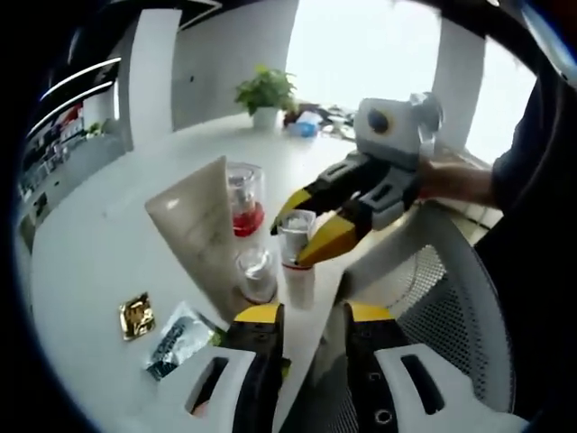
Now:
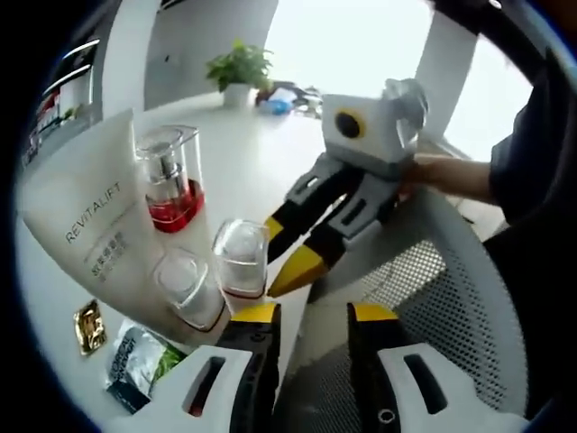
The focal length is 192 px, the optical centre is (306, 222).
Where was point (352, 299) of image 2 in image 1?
[371, 296]
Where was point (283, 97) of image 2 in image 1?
[309, 120]
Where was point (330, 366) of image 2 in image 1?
hidden
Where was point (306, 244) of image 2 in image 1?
moved
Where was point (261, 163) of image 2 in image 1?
[293, 184]
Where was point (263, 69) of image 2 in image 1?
[289, 93]
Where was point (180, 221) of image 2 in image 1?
[249, 229]
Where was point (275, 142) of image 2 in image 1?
[305, 164]
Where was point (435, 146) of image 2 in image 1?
[456, 158]
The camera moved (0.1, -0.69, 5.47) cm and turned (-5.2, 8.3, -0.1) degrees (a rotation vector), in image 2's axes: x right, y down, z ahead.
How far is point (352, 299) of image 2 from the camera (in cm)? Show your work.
In image 1: (371, 296)
Lens distortion: too large to triangulate
Depth ≈ 18.3 cm
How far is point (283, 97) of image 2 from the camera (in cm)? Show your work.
In image 1: (309, 120)
Lens distortion: too large to triangulate
Depth ≈ 73.6 cm
